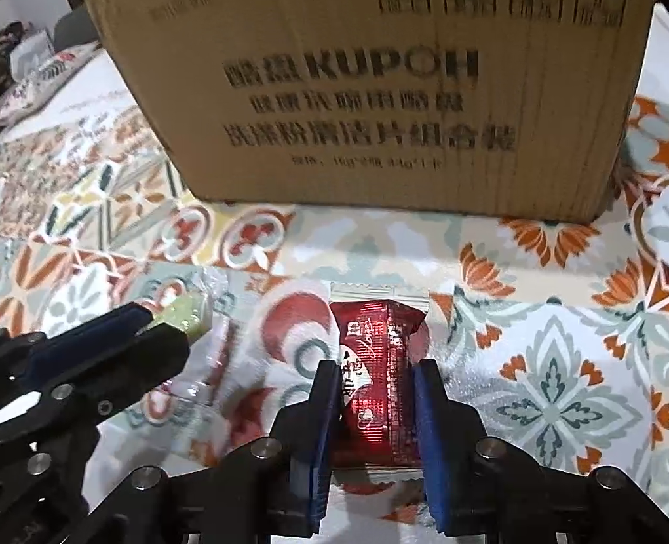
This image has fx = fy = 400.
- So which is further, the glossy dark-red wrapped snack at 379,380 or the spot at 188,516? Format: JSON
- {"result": "glossy dark-red wrapped snack at 379,380"}
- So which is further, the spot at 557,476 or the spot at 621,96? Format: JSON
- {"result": "spot at 621,96"}
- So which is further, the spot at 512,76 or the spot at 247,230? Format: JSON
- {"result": "spot at 247,230"}
